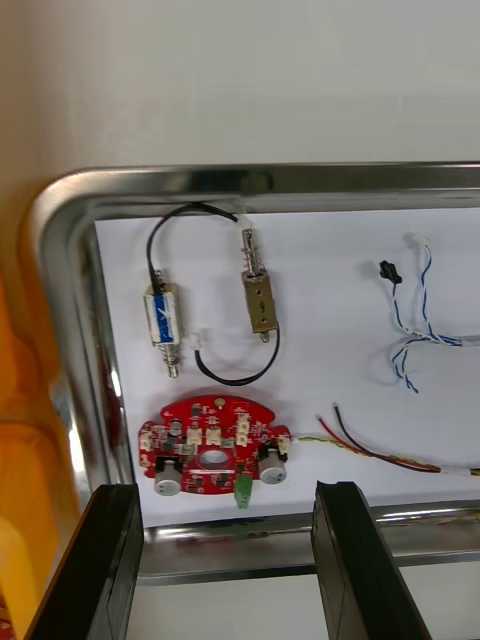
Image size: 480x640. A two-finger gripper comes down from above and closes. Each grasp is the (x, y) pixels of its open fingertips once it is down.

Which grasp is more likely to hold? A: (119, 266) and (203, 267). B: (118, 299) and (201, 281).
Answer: B

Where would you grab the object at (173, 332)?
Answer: [[128, 322], [199, 318]]

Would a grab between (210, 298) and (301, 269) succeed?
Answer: Yes

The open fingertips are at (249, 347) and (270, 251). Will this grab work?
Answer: No

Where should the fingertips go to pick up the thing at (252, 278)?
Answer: [[224, 297], [291, 284]]

